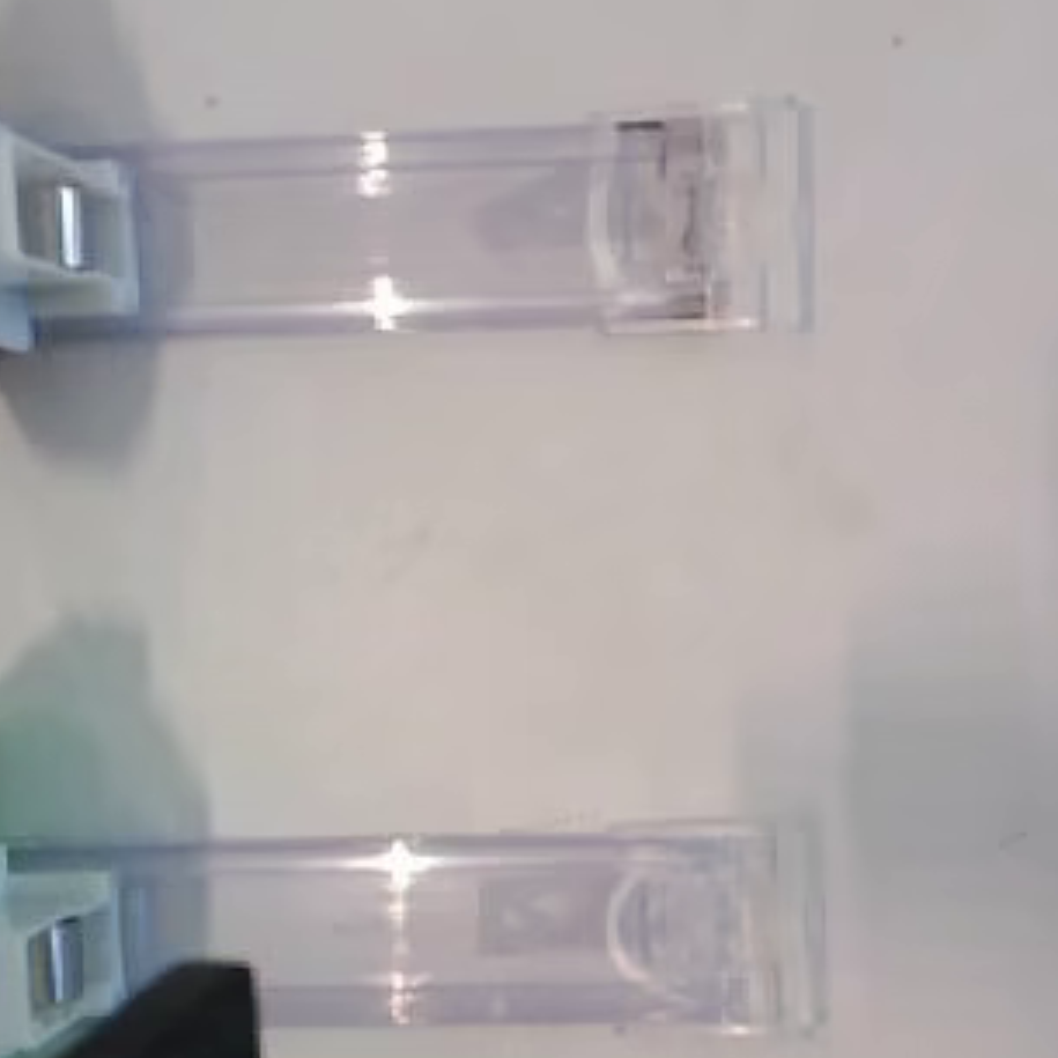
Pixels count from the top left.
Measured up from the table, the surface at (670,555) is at 0 mm.
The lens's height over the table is 301 mm.
